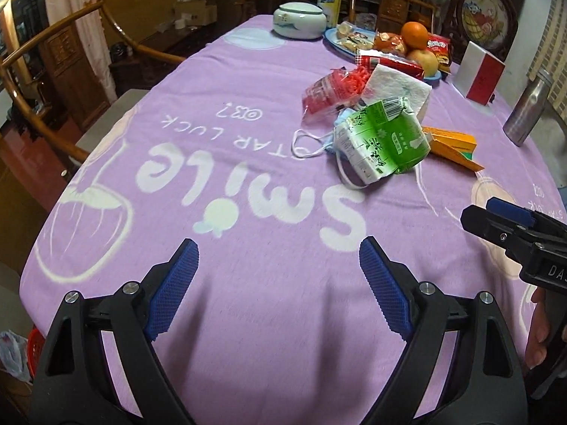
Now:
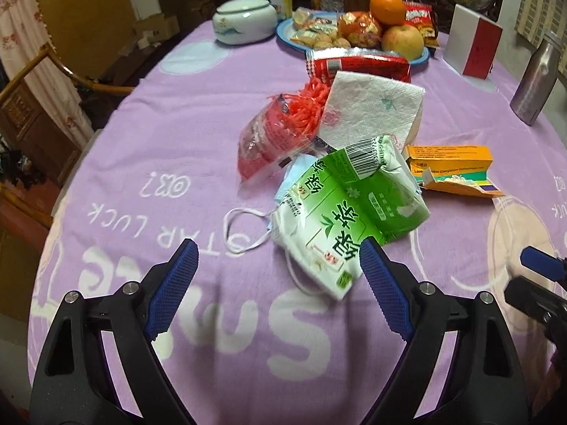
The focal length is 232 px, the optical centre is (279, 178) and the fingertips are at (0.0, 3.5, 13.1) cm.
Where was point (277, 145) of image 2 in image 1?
[338, 95]
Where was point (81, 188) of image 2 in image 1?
[152, 104]
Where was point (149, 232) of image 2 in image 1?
[225, 138]
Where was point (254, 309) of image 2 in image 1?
[311, 192]
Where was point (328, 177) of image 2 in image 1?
[367, 121]
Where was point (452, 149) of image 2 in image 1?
[447, 132]
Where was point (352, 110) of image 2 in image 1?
[383, 90]
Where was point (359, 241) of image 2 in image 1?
[384, 161]
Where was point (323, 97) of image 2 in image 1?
[365, 78]
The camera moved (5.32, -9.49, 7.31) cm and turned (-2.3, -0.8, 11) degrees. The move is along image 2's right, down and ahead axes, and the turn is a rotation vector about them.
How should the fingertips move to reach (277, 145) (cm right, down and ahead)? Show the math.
Same point in image 1: (338, 95)
Lens distortion: too large to triangulate
Depth by eye ≈ 17.7 cm
Right of the camera = (x - centre x) * depth / focal length = (277 - 279) * 17.7 / 232 = -0.2 cm
Down from the camera = (y - centre y) * depth / focal length = (145 - 178) * 17.7 / 232 = -2.5 cm
Offset = (right, down, depth) - fingertips = (-0.2, -2.5, 17.7) - (0.0, 3.5, 13.1) = (-0.2, -6.0, 4.6) cm
Between the fingers? no
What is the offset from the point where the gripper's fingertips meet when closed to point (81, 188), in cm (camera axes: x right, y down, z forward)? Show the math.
Same point in image 1: (152, 104)
Lens distortion: too large to triangulate
Depth by eye ≈ 21.4 cm
Right of the camera ≈ -25.2 cm
Down from the camera ≈ 1.3 cm
Offset = (right, down, depth) - fingertips = (-25.2, 1.3, 21.4) - (0.0, 3.5, 13.1) = (-25.2, -2.2, 8.3) cm
Between the fingers? no
